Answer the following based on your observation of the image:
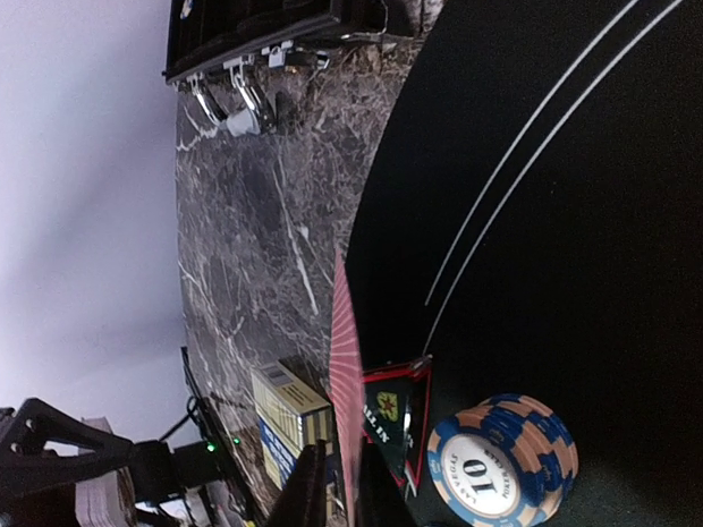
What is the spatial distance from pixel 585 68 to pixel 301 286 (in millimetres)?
165

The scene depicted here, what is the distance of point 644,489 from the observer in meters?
0.066

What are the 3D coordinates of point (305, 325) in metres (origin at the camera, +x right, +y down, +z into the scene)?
(-0.025, 0.034, 0.206)

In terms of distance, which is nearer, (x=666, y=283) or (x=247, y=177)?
(x=666, y=283)

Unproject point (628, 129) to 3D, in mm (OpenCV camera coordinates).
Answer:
(59, -28, 65)

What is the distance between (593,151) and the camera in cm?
7.3

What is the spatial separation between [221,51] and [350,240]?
0.390 feet

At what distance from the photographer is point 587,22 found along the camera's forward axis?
0.066 meters

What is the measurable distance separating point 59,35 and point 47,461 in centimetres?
48.6

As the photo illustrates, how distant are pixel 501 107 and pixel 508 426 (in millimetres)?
81

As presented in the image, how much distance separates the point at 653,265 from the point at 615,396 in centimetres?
3.2

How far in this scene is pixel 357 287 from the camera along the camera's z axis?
6.14 inches

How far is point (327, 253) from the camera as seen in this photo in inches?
6.94

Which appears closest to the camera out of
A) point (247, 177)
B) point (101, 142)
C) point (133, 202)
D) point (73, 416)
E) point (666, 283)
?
point (666, 283)

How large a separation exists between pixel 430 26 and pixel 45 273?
569 mm

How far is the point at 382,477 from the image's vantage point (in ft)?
0.242

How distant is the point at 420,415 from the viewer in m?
0.132

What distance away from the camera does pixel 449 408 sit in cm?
12.2

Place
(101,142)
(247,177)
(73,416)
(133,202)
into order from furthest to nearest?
(73,416) → (133,202) → (101,142) → (247,177)

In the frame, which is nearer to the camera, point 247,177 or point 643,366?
point 643,366

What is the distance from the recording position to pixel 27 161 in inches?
14.51

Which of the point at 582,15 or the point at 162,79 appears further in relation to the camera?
the point at 162,79

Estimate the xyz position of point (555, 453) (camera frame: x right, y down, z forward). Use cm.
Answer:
(5.0, 4.7, 7.9)
